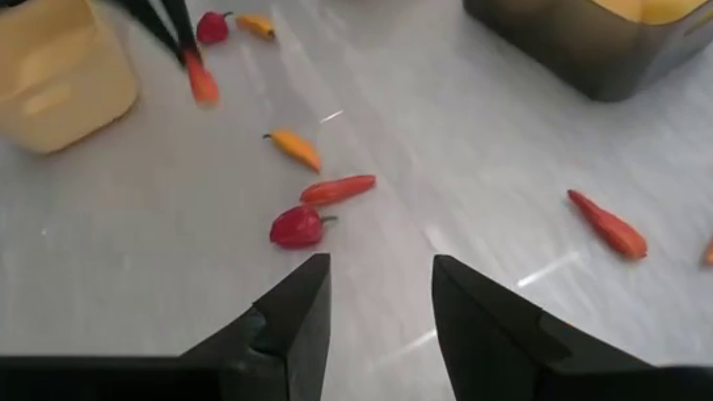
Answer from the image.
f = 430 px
Prompt: Can you tell me whether point (x=615, y=248) or point (x=527, y=315) is closer to the camera?
Response: point (x=527, y=315)

Prompt: How far away from the viewer does point (x=295, y=211) sit? Measure in centimeters. Digits only.
Response: 30.6

Prompt: Range to point (x=464, y=219)? Measure in centimeters. Digits only.
Response: 30.4

Prompt: depth of point (x=68, y=308)
Measure in centimeters. Digits only.
Response: 32.7

Prompt: What's the depth of point (x=502, y=357) in this frame? Measure in centimeters. Digits only.
Response: 7.0

Prompt: How far away does point (x=458, y=332) sit from the point where this was shot? Measure in centimeters. Digits only.
Response: 8.8

